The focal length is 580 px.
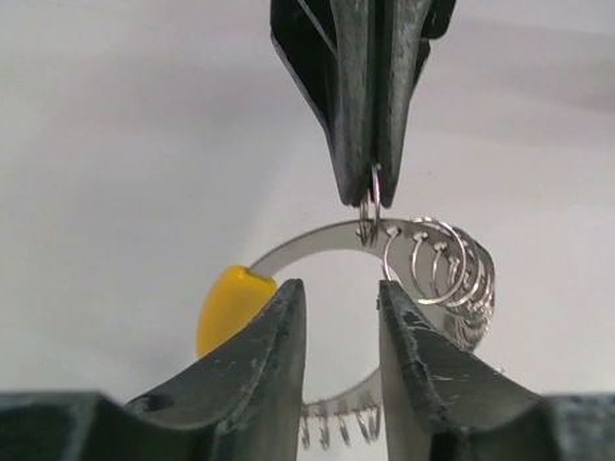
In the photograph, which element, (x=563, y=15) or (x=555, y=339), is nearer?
(x=555, y=339)

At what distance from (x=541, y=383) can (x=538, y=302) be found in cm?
5.1

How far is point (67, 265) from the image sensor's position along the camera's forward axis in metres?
0.411

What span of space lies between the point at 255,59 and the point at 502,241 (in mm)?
281

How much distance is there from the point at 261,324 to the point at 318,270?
0.868ft

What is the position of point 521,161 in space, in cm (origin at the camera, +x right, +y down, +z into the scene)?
(15.5, -5.0, 40.5)

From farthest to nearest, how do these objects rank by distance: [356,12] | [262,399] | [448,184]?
[448,184]
[356,12]
[262,399]

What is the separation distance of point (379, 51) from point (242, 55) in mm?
414

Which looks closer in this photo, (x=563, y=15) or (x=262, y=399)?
(x=262, y=399)

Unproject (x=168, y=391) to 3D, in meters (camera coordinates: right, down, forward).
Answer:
(-0.019, 0.022, 0.081)

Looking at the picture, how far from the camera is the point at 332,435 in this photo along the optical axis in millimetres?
313

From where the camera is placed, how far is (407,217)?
0.391 m

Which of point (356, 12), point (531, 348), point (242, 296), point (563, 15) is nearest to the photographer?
point (356, 12)

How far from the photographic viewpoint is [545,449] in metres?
0.033

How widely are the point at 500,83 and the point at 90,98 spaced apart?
1.158 ft

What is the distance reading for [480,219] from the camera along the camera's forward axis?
380 millimetres

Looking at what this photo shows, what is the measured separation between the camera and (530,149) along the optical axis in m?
0.411

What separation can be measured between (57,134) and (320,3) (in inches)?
15.83

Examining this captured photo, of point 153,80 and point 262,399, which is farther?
point 153,80

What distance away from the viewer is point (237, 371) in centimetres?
8.9

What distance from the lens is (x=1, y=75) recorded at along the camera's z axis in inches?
21.98

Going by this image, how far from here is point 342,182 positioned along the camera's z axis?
0.465 ft

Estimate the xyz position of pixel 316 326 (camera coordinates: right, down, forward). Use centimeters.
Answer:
(0.6, 5.9, 35.3)
